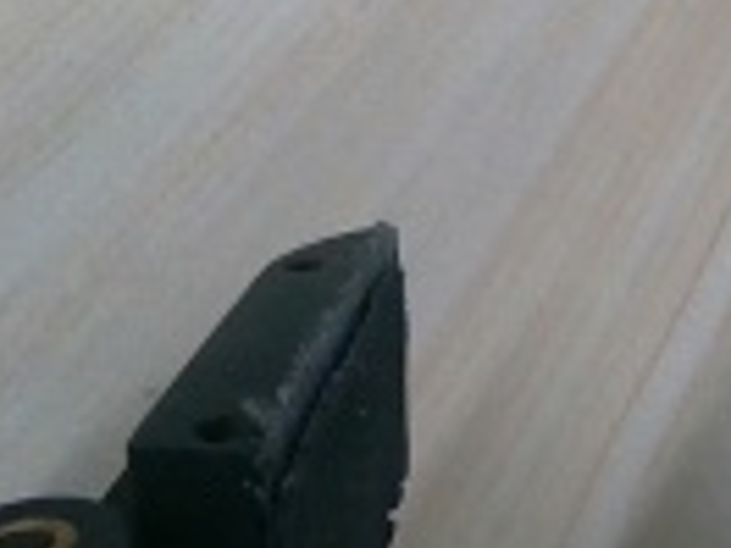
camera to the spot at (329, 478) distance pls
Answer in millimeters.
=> 79 millimeters
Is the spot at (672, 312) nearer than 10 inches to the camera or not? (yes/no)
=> yes
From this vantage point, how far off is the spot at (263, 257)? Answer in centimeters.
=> 13.5 centimeters
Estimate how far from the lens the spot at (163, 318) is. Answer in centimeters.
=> 13.2 centimeters
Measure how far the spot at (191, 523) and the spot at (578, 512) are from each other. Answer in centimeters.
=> 6.4 centimeters
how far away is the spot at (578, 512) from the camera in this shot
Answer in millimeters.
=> 124 millimeters
